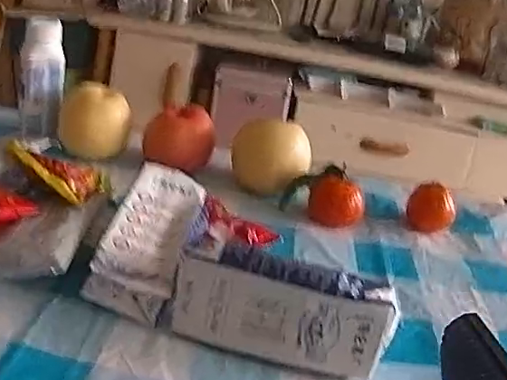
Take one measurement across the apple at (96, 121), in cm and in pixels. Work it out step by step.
Physical size ≈ 7.6 cm
Edge pixels: (59, 115), (130, 127)
Size in the image = √((130 − 59)² + (127 − 115)²) = 72 px
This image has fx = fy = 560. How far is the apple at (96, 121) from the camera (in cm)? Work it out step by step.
Depth = focal length × physical size / size in the image = 560 × 7.6 / 72 = 59.1 cm
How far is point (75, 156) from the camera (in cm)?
57.5
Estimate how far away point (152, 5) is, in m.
1.52
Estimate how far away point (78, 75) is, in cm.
170.9
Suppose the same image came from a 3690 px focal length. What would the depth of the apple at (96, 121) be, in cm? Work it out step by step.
Depth = focal length × physical size / size in the image = 3690 × 7.6 / 72 = 389.5 cm
